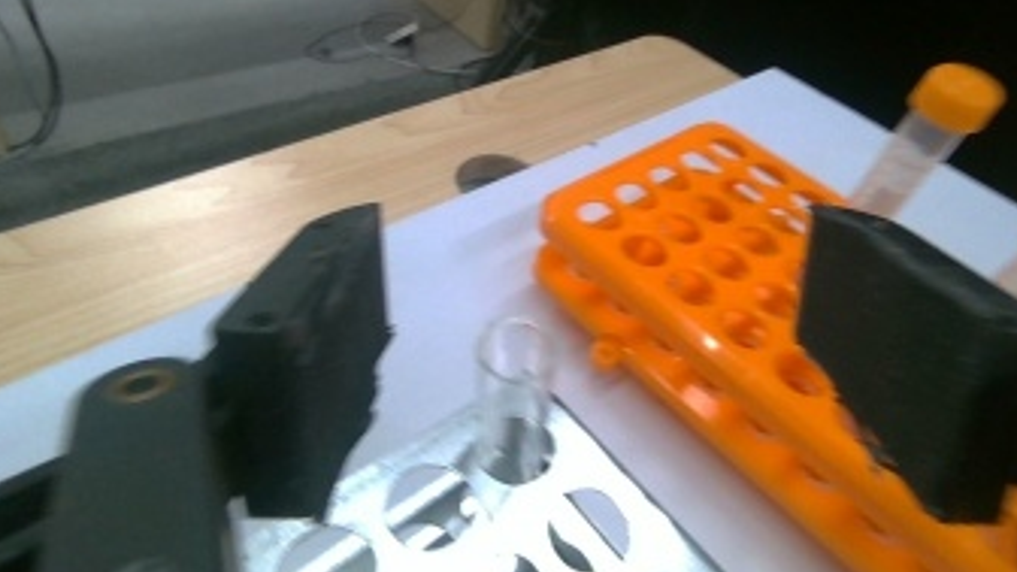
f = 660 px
The orange cap at (957,95) less wide than 5 centimetres? Yes or no?
=> Yes
Can you measure the orange rack at (676,231) to the orange cap at (957,95)? Write numbers in words.
=> Ten centimetres
